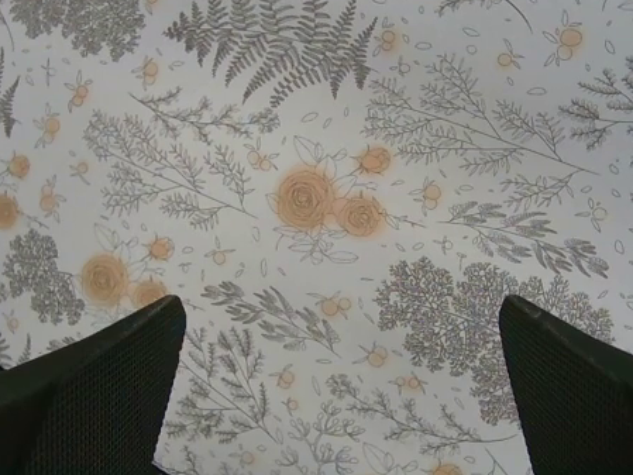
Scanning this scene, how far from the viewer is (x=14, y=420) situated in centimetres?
7.6

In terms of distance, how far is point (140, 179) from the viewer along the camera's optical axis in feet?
1.386

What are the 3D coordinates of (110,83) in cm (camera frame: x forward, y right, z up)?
(42.6, -15.6, 11.6)

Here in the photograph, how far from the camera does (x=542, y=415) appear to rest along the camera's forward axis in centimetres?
11.6

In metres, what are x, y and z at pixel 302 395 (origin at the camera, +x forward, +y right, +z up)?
(0.396, -0.010, -0.113)

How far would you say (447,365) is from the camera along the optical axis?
1.211 feet

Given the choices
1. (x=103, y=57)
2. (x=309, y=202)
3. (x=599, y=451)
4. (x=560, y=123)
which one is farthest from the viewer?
(x=103, y=57)

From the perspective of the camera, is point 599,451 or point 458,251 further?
point 458,251

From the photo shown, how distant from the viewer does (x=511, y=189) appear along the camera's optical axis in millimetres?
354

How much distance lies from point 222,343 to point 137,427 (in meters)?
0.296

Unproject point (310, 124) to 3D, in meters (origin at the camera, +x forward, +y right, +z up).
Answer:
(0.387, -0.004, 0.079)

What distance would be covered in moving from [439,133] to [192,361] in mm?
243

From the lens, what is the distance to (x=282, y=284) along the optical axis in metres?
0.397

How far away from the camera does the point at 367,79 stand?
1.232ft

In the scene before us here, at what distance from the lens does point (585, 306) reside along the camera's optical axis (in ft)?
1.132

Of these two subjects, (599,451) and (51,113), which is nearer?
(599,451)

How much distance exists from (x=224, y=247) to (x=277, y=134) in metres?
0.090

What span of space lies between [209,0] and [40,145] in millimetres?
176

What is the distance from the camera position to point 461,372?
0.367 meters

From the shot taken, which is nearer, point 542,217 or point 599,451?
point 599,451

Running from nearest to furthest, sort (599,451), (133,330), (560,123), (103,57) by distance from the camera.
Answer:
(599,451)
(133,330)
(560,123)
(103,57)

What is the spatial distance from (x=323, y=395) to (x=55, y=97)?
0.306 metres

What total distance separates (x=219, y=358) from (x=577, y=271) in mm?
256
